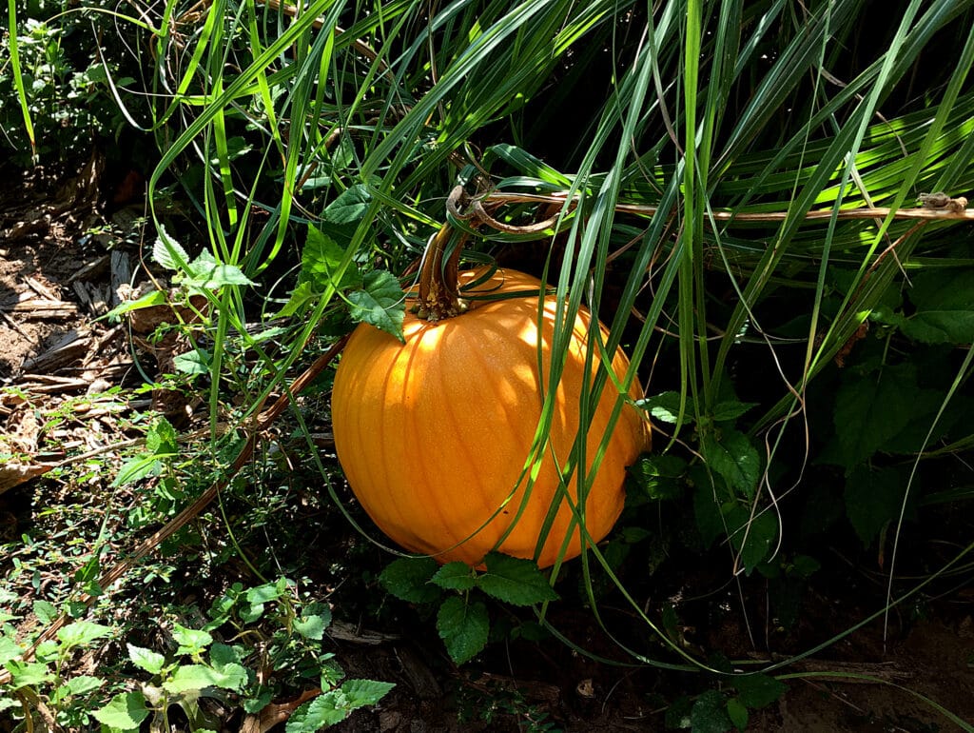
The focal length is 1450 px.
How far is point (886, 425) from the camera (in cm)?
107.5
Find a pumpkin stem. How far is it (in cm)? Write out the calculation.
Position in the image: (441, 272)
Opposite edges: (435, 320), (454, 188)
Size in pixels = √((454 - 435)² + (320 - 188)²) = 133 px
Physical size ≈ 10.5 cm
Distance = focal length · physical size / size in pixels = 1450 · 10.5 / 133 = 114.5 cm
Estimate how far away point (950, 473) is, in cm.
117.8
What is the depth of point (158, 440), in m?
1.198
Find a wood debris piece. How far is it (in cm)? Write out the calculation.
Position in the image: (59, 353)
Opposite edges: (25, 370), (89, 337)
Size in pixels = √((89 - 25)² + (370 - 337)²) = 72 px
Physical size ≈ 7.6 cm
Distance = focal length · physical size / size in pixels = 1450 · 7.6 / 72 = 153.1 cm
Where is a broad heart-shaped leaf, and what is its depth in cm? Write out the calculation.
Position in the image: (871, 413)
Opposite edges: (829, 461), (913, 366)
Size in pixels = √((913 - 829)² + (461 - 366)²) = 127 px
Physical size ≈ 9.4 cm
Distance = focal length · physical size / size in pixels = 1450 · 9.4 / 127 = 107.3 cm
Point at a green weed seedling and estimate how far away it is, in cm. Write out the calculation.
Position in the image: (464, 598)
Opposite edges: (384, 587), (556, 594)
Size in pixels = √((556 - 384)² + (594 - 587)²) = 172 px
Physical size ≈ 13.0 cm
Distance = focal length · physical size / size in pixels = 1450 · 13.0 / 172 = 109.6 cm
